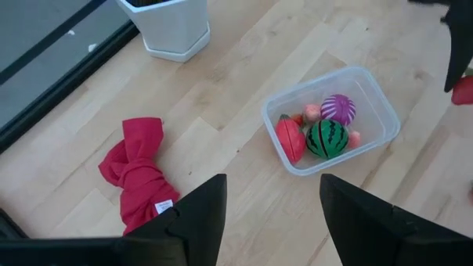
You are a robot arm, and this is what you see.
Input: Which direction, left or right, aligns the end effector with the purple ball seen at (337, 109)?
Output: right
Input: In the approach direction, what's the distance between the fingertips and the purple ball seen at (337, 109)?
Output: around 11.7 in
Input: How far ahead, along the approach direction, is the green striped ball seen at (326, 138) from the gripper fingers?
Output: around 9.8 in
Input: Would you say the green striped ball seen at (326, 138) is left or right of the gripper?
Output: right
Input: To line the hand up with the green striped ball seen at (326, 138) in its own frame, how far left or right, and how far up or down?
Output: 3.8 in right / 2.5 in down
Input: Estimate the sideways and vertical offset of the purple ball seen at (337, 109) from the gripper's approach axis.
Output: 4.8 in right / 1.2 in down
